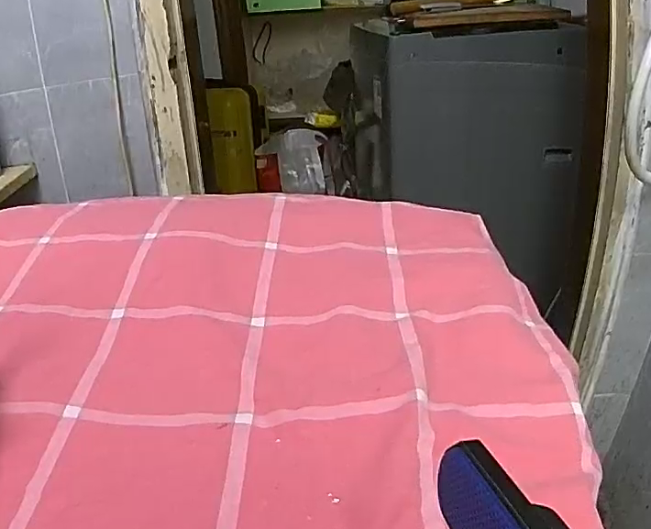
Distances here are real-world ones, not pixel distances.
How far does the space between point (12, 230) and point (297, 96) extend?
5.324 feet

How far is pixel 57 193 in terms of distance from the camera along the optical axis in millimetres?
803

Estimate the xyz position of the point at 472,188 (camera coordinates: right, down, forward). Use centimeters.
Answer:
(31.9, -16.1, 117.5)

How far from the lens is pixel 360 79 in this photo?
134.4 cm

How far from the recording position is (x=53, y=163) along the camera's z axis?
30.76 inches

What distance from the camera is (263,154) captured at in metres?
1.670

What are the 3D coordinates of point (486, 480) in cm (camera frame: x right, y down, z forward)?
(3.1, 3.8, 9.4)

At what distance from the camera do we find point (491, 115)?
43.67 inches

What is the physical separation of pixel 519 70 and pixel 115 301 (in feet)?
3.199

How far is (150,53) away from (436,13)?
0.678 metres

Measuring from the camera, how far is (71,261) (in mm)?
443

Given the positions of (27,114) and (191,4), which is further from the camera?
(191,4)

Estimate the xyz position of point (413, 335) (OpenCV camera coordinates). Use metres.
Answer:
(0.060, 0.047, 0.378)

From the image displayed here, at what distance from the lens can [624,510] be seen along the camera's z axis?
3.038 feet

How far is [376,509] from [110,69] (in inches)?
27.28

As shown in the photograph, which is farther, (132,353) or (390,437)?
(132,353)

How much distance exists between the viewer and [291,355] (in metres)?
0.362

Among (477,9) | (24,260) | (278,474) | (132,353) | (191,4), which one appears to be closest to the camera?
(278,474)

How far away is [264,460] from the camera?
0.933ft

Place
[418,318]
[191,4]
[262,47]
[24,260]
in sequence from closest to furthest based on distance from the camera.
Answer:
[418,318] → [24,260] → [191,4] → [262,47]

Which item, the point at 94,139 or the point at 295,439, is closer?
the point at 295,439

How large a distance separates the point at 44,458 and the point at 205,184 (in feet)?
2.284

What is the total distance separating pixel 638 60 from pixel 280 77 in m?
1.455
